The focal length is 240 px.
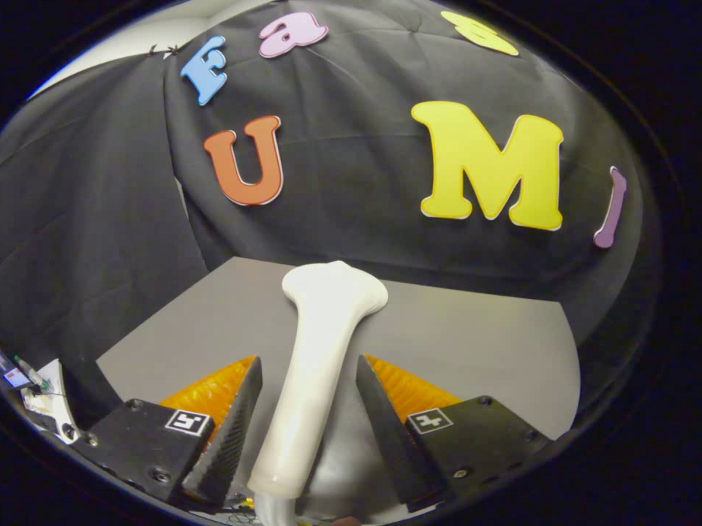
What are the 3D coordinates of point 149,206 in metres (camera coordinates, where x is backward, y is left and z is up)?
(-0.534, 0.644, 0.223)

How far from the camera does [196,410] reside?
6.3 centimetres

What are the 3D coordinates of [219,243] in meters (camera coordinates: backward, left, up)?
(-0.721, 0.452, 0.080)

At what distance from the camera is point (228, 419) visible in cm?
6.4

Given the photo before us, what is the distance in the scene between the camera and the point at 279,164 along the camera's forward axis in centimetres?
52.8

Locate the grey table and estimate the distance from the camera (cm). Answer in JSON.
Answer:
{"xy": [467, 343], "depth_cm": 20.3}

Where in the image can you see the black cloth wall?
(80, 219)

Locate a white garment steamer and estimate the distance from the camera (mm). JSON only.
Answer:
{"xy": [317, 365], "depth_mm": 143}

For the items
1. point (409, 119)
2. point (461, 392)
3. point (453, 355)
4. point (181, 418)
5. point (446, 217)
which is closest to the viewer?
point (181, 418)

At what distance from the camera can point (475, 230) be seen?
0.492m

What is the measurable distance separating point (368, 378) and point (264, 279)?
0.249 meters

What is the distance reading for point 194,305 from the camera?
25.2 centimetres

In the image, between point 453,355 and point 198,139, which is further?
point 198,139

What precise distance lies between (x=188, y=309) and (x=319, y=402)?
228 millimetres

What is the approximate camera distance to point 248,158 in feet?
1.753

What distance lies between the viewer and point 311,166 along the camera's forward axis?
513 millimetres

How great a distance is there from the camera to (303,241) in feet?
2.098

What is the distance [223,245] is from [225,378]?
740 mm
